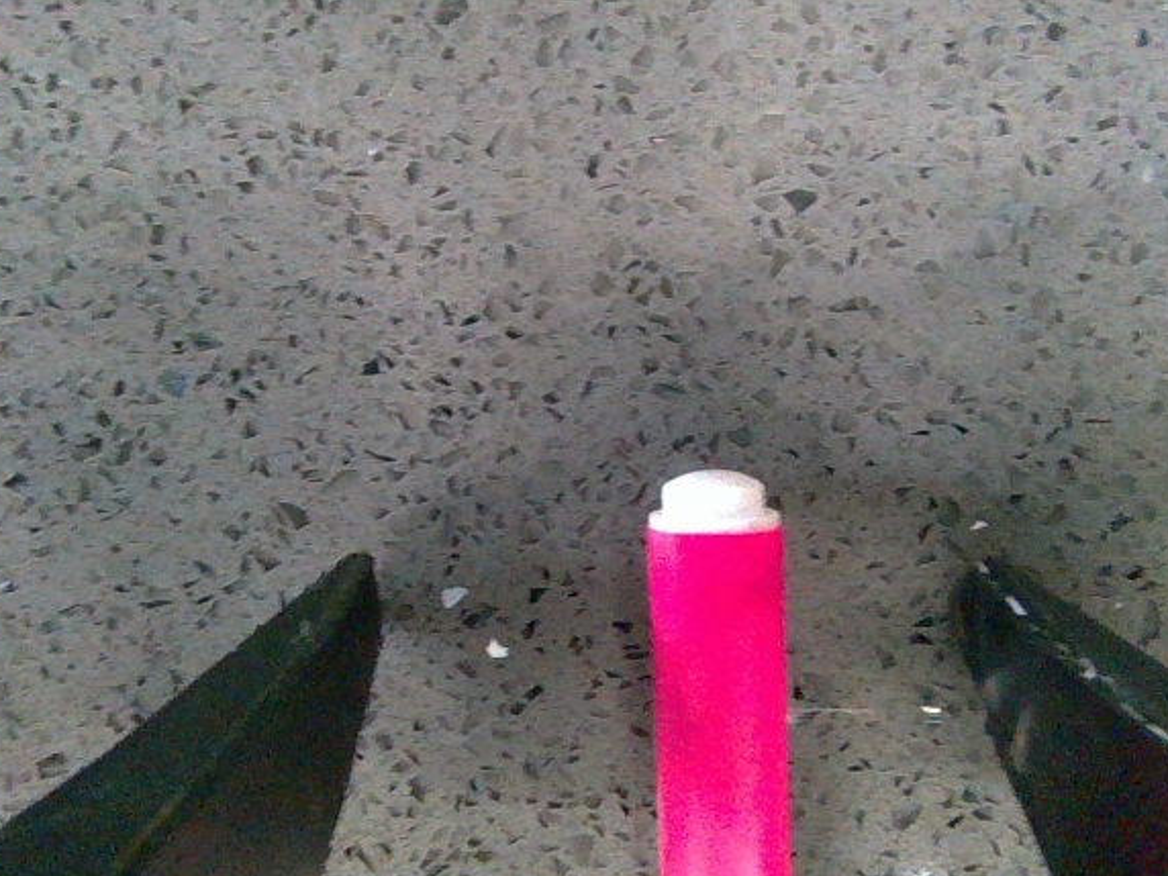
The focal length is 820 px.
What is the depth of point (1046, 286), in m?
0.10
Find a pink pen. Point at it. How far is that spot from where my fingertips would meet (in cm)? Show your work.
Where the fingertips would meet: pixel (654, 583), depth ≈ 10.0 cm
Pink pen: pixel (715, 531), depth ≈ 8.9 cm
Forward = object depth - fingertip depth = 8.9 - 10.0 = -1.1 cm
Right of the fingertips ≈ 0.6 cm
Down from the fingertips ≈ -0.8 cm
Straight-line distance = √(forward² + right² + down²) = √((-1.1)² + 0.6² + (-0.8)²) = 1.5 cm
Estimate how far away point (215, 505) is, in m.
0.11
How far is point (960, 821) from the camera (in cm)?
9.9
